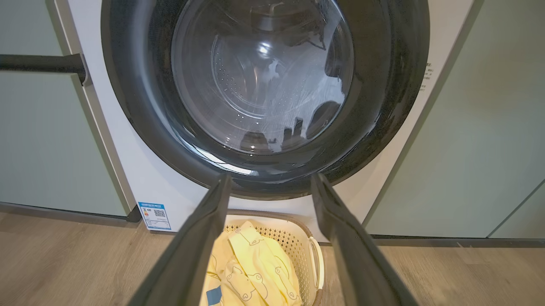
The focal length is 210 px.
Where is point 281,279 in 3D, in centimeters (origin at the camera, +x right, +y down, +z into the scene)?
(1.9, 27.2, 43.3)

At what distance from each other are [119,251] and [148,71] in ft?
1.736

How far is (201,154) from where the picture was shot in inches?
15.89

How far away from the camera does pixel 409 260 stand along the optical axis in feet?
2.032

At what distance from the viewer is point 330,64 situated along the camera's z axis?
33.6 cm

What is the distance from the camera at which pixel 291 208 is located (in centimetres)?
52.0

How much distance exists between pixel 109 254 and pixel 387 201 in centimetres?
75.1

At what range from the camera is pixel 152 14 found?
282 mm

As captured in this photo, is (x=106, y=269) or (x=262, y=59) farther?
(x=106, y=269)

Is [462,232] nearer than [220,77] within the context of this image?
No

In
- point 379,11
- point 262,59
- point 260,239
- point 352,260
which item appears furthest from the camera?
point 260,239

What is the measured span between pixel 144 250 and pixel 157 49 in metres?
0.541

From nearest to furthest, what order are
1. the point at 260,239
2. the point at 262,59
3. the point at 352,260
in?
1. the point at 352,260
2. the point at 262,59
3. the point at 260,239

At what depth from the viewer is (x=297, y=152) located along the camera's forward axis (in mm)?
406

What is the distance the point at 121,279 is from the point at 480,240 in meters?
1.055

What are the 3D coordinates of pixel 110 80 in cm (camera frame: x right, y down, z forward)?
(-25.5, -10.9, 31.8)

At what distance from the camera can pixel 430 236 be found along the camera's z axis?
60.0cm

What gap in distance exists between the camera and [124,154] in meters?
0.435

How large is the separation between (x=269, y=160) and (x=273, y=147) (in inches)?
1.09

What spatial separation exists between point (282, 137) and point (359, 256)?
0.350 meters

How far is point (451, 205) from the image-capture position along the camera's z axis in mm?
520

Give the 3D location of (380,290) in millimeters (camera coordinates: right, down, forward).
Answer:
(28, 37, 53)

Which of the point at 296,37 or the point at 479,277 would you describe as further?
the point at 479,277
